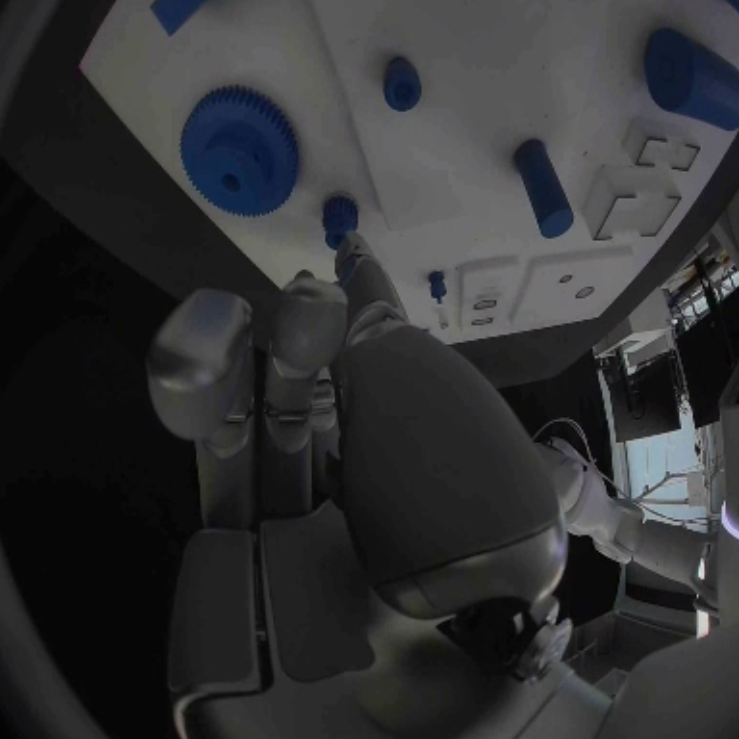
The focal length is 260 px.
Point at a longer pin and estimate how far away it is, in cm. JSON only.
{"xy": [545, 187], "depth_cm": 9.3}
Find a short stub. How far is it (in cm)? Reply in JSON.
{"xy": [399, 81], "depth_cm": 7.1}
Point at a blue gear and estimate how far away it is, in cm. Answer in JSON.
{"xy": [239, 147], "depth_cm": 9.0}
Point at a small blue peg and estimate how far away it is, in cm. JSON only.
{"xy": [337, 222], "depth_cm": 13.8}
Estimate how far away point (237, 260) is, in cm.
18.4
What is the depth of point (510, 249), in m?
0.19
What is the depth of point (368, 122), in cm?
9.5
